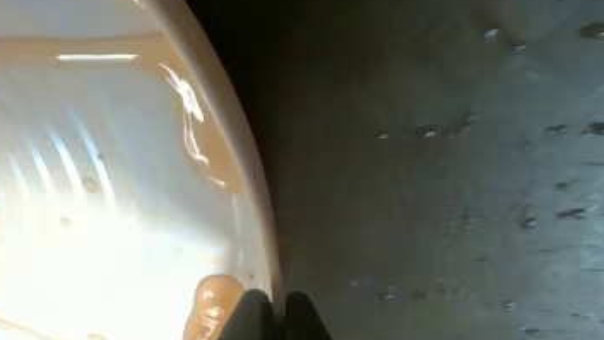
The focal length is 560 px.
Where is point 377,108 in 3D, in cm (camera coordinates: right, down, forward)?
(1.2, -1.0, 9.3)

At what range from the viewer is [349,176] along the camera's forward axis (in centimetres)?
10.2

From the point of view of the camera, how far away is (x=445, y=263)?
0.352ft

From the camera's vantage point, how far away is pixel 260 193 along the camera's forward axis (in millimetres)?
102

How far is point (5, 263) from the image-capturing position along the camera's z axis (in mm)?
123

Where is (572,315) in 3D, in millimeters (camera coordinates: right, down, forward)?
(49, 26, 107)

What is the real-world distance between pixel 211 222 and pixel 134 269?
2.3cm

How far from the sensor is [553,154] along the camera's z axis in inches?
3.55

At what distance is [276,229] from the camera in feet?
0.367

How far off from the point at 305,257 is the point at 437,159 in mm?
35

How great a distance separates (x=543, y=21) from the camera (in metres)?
0.079

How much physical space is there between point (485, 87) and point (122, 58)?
59 millimetres

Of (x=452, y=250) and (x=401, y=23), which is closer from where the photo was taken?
(x=401, y=23)

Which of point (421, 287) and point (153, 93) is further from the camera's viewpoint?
point (421, 287)

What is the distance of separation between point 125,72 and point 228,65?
0.017 metres

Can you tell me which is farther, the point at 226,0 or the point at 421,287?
the point at 421,287

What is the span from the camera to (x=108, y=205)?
0.349ft

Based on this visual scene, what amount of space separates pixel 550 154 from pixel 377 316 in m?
0.050

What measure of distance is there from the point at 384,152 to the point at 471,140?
0.015 meters

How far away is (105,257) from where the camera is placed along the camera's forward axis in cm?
11.3

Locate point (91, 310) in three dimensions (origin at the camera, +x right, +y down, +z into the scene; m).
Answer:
(-0.046, 0.031, 0.123)
